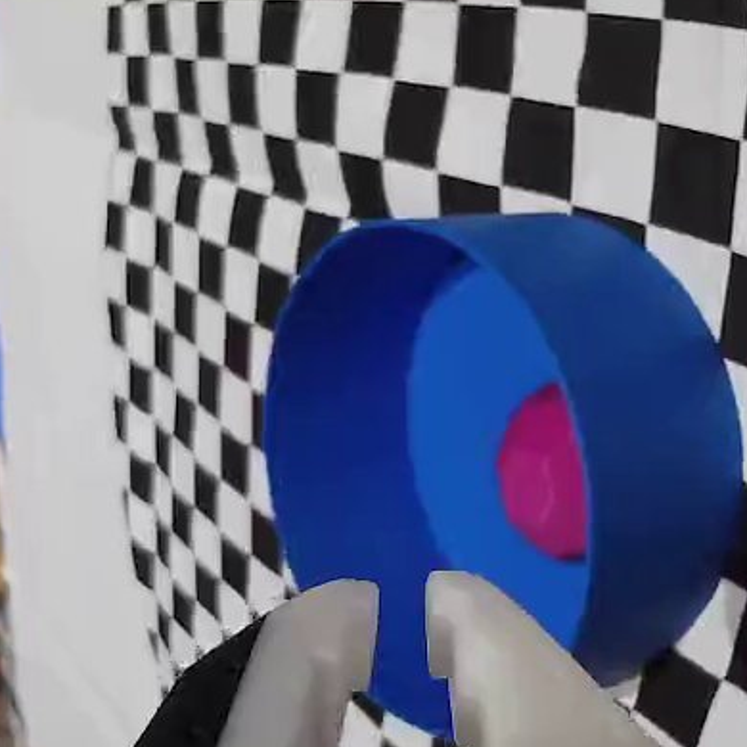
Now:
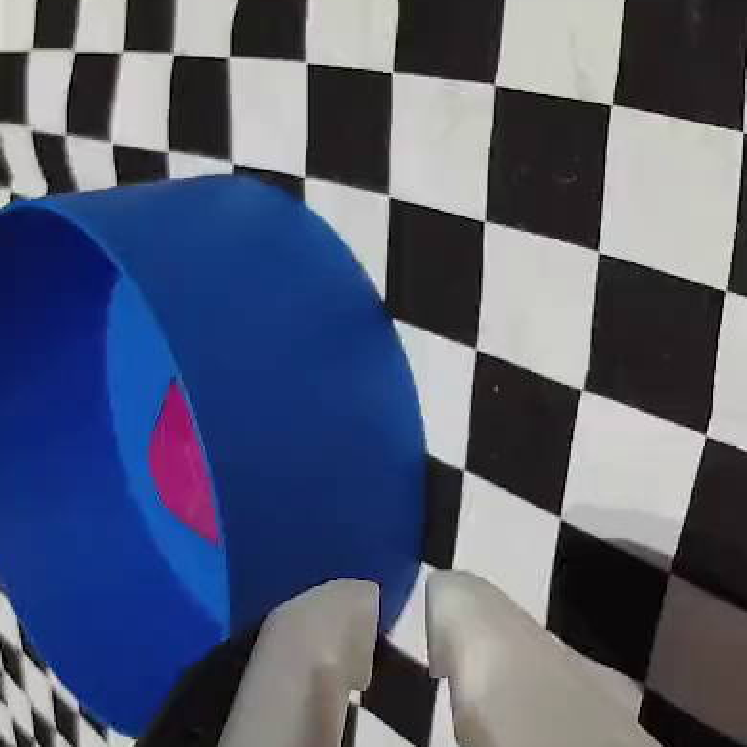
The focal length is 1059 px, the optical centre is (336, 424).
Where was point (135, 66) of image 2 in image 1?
[465, 101]
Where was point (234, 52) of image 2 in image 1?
[581, 102]
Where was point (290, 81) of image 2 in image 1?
[638, 136]
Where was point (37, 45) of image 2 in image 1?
[349, 68]
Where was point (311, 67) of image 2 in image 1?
[660, 126]
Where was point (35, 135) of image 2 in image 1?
[343, 155]
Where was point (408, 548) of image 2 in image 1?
[720, 564]
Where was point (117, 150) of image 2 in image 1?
[444, 179]
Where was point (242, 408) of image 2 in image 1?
[620, 428]
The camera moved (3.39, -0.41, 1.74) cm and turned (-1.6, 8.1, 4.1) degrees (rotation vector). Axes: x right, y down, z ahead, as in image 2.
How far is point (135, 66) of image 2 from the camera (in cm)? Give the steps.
In image 1: (465, 101)
Lens distortion: too large to triangulate
Depth by eye ≈ 20.6 cm
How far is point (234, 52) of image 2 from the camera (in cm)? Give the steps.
In image 1: (581, 102)
Lens distortion: too large to triangulate
Depth by eye ≈ 18.1 cm
